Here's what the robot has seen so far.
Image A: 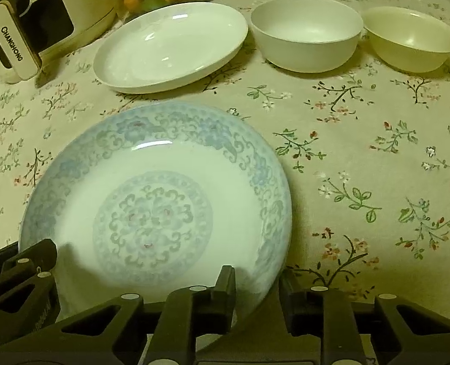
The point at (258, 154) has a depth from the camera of 18.1 cm.
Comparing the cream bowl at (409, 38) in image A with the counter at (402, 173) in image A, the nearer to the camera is the counter.
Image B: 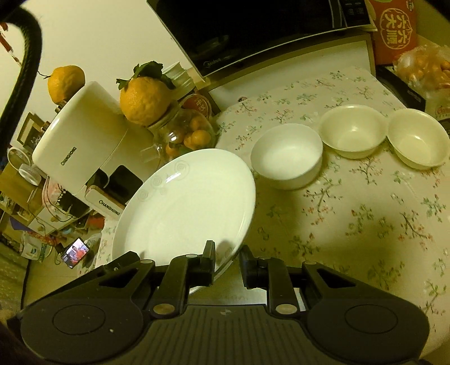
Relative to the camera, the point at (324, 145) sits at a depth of 31.7 cm.
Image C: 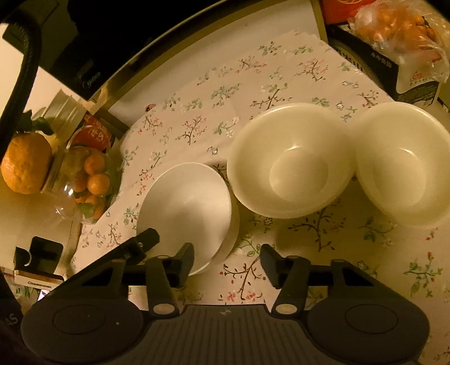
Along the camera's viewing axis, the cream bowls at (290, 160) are 21.1 cm out.
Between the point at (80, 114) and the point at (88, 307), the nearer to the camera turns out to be the point at (88, 307).
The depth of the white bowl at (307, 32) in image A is 31.7 cm.
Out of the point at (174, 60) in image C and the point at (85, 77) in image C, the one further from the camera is the point at (174, 60) in image C.
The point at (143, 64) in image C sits 30.9 cm from the camera.
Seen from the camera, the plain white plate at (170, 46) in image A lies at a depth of 34.7 cm.
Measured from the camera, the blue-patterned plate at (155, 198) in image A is 19.6 cm away.
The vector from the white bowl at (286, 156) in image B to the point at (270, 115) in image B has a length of 14.0 cm.
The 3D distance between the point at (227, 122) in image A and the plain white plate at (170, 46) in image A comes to 21.0 cm.
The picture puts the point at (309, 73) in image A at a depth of 28.7 cm.
